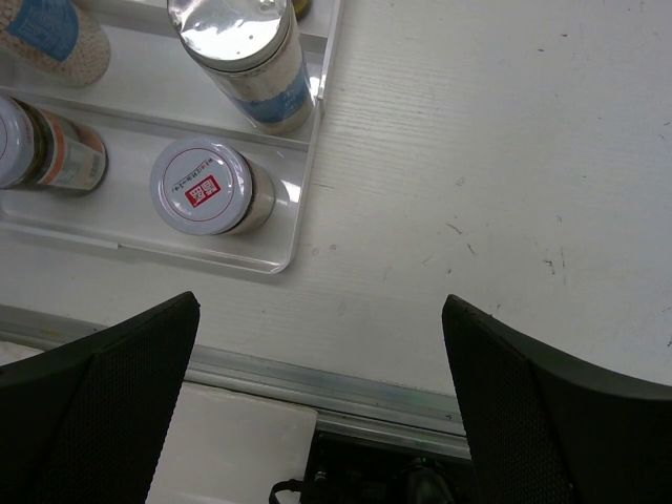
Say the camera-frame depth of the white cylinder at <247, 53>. I'd say 19.1 centimetres.
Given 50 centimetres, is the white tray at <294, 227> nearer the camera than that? Yes.
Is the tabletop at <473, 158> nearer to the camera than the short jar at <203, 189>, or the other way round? The short jar is nearer.
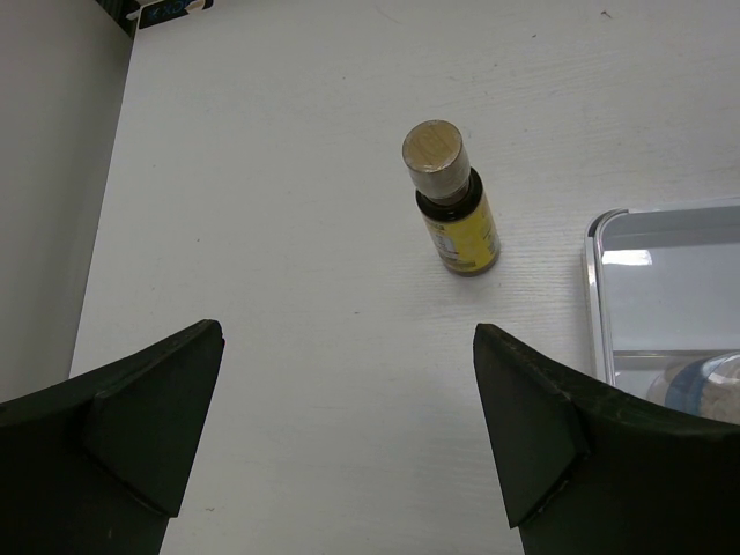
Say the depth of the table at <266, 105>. I'd say 44.9 centimetres.
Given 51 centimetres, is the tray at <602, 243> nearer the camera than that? Yes.
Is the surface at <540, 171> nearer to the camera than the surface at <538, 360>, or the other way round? The surface at <538, 360> is nearer.
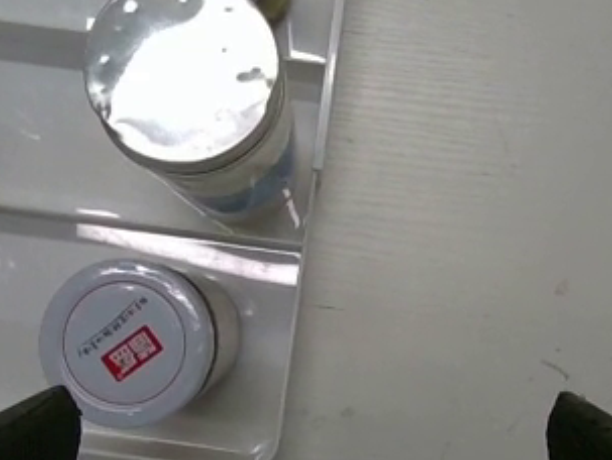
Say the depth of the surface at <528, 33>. I'd say 39.1 centimetres.
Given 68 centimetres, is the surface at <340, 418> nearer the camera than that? Yes.
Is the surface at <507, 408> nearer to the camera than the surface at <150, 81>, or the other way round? The surface at <150, 81> is nearer.
